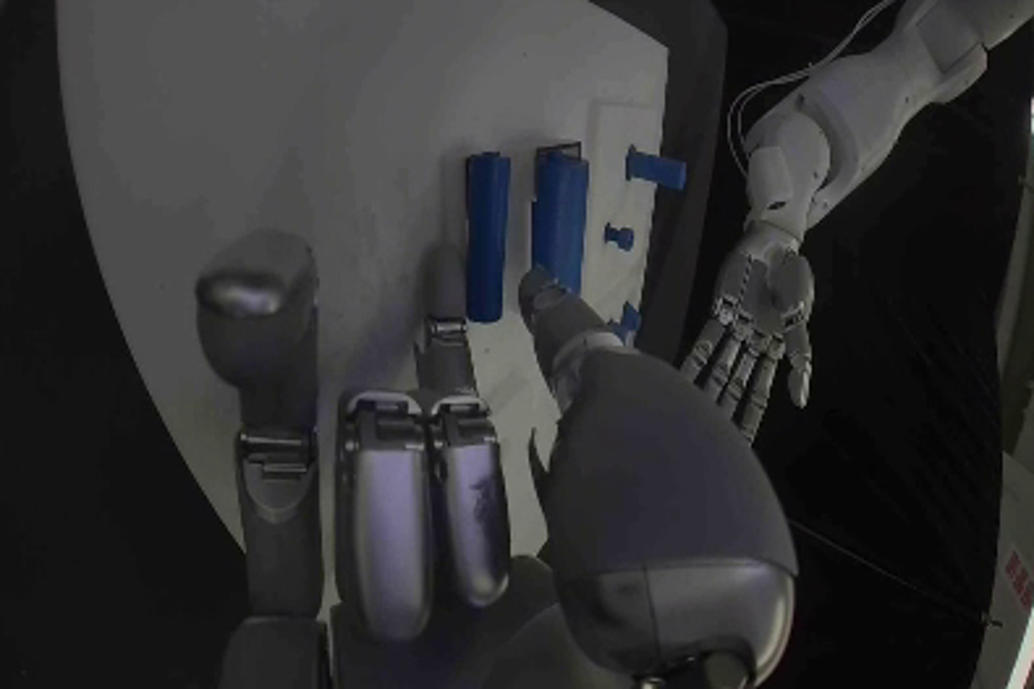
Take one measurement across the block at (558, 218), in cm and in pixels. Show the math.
True size ~ 2.4 cm
Edges: (531, 217), (584, 220)
Size in the image = sqrt((584 - 531)**2 + (220 - 217)**2) = 53 px
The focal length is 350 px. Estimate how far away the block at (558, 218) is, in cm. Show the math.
Distance from the camera = focal length * true size / size in the image = 350 * 2.4 / 53 = 15.8 cm
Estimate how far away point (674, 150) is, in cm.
35.8
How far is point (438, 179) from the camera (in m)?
0.13
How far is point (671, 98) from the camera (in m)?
0.31
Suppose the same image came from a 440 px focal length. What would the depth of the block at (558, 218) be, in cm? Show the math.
Distance from the camera = focal length * true size / size in the image = 440 * 2.4 / 53 = 19.9 cm
